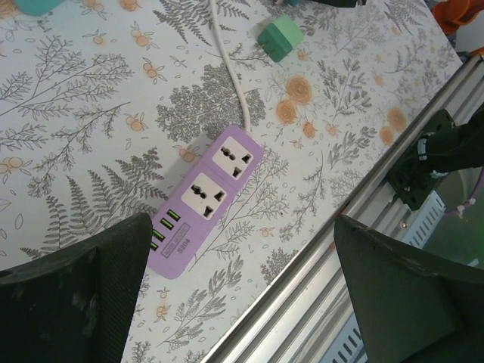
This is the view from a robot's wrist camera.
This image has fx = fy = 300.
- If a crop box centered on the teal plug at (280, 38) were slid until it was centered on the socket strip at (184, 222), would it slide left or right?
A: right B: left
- B: left
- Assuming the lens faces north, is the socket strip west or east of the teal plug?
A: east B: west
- B: west
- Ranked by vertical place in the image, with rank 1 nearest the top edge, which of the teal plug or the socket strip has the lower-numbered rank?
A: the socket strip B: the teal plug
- B: the teal plug
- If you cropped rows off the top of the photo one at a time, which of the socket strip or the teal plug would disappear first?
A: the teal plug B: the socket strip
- A: the teal plug
